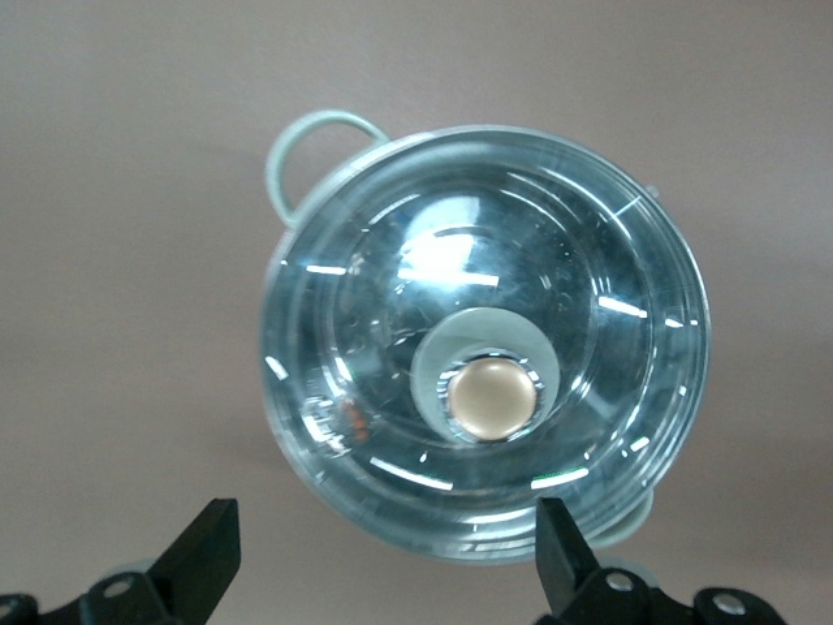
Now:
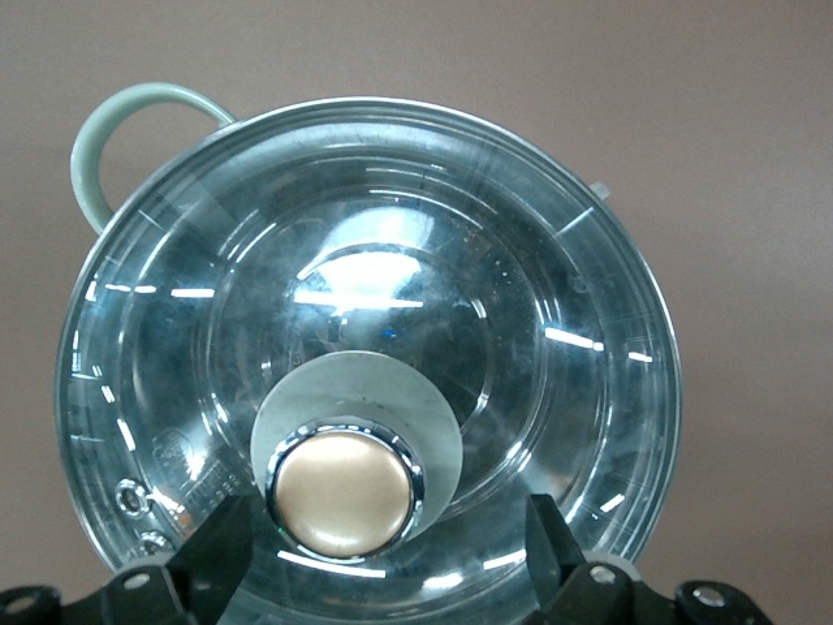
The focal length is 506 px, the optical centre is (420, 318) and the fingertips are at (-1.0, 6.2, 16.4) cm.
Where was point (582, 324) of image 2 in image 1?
[629, 295]
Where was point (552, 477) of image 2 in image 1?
[606, 404]
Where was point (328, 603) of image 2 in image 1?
[455, 494]
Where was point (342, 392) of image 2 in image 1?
[480, 335]
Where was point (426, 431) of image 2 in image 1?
[536, 362]
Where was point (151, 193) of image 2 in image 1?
[334, 195]
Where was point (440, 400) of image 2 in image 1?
[545, 342]
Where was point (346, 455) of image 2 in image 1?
[495, 372]
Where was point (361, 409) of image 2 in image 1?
[497, 344]
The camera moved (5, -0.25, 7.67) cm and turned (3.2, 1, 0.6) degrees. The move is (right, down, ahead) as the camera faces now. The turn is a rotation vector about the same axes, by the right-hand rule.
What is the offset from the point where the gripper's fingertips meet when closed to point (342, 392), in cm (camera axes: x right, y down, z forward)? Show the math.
In image 1: (480, 335)
Lens distortion: small
With the camera's turn undone = (480, 335) rotated by (-3.2, -1, -0.6) degrees = (472, 363)
Shift in x = 472 − 342 = 130 px
Pixels from centre = 472 − 420 = 52 px
Depth = (focal length × move right − pixels from centre × move ahead) ÷ shift = (506 × 5 − 52 × 7.67) ÷ 130 = (2530 − 398.84) ÷ 130 = 2131.16 ÷ 130 = 16.4 cm
Right of the camera = (x − centre x) × depth ÷ focal length = (342 − 420) × 16.4 ÷ 506 = -2.5 cm
Down from the camera = (y − centre y) × depth ÷ focal length = (392 − 318) × 16.4 ÷ 506 = 2.4 cm
Offset = (right, down, depth) − fingertips = (-2.5, 2.4, 16.4) − (-1.0, 6.2, 16.4) = (-1.5, -3.8, 0.0) cm
Would closing now pinch that exact spot? no
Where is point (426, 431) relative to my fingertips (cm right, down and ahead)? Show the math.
In image 1: (536, 362)
Lens distortion: small
With the camera's turn undone = (536, 362) rotated by (-3.2, -1, -0.6) degrees = (528, 389)
Shift in x = 528 − 426 = 102 px
Pixels from centre = 528 − 420 = 108 px
Depth = (focal length × move right − pixels from centre × move ahead) ÷ shift = (506 × 5 − 108 × 7.67) ÷ 102 = (2530 − 828.36) ÷ 102 = 1701.64 ÷ 102 = 16.7 cm
Right of the camera = (x − centre x) × depth ÷ focal length = (426 − 420) × 16.7 ÷ 506 = 0.2 cm
Down from the camera = (y − centre y) × depth ÷ focal length = (431 − 318) × 16.7 ÷ 506 = 3.7 cm
Offset = (right, down, depth) − fingertips = (0.2, 3.7, 16.7) − (-1.0, 6.2, 16.4) = (1.2, -2.5, 0.3) cm
Would closing now pinch that exact spot? no
